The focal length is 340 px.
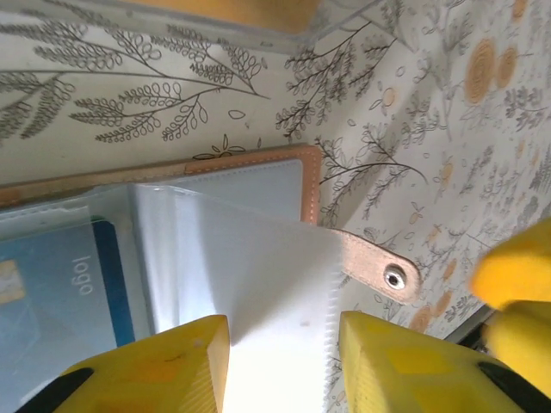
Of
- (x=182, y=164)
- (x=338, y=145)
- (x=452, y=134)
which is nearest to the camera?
(x=182, y=164)

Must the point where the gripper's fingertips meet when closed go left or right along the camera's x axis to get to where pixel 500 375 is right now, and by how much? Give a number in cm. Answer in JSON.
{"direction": "right", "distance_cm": 3.8}

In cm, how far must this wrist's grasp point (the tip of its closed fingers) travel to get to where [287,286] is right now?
1.6

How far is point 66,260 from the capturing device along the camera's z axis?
8.5 cm

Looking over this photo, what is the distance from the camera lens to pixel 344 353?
0.09 metres

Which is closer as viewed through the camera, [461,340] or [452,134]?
[452,134]

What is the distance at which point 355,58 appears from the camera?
0.14 metres

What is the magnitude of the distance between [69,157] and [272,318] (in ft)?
0.23

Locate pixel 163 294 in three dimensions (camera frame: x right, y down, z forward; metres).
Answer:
(-0.037, 0.028, 0.107)

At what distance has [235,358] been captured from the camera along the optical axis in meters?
0.10

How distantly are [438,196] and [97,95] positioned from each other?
0.714ft

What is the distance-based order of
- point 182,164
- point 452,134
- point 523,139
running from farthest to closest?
point 523,139, point 452,134, point 182,164

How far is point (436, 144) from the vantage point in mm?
209

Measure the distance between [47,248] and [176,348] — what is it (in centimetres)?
4.1

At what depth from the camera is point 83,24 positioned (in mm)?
82

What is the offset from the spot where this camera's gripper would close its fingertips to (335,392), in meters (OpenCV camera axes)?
(0.038, 0.095, 0.138)

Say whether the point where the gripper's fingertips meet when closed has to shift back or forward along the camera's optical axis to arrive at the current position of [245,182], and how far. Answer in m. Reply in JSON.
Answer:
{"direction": "forward", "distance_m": 0.029}

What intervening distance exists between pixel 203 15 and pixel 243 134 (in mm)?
39

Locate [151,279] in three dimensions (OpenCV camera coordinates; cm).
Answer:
(-3.9, 2.2, 10.3)

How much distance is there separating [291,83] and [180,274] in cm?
7.9

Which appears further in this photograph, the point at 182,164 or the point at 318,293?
the point at 182,164

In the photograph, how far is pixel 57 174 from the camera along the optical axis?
8.8 cm

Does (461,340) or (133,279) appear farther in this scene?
(461,340)

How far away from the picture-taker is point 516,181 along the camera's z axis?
33.5 cm

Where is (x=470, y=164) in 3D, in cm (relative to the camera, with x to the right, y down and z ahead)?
(14.5, -3.2, 25.1)

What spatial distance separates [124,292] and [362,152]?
122 mm

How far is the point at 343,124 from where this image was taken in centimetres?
15.1
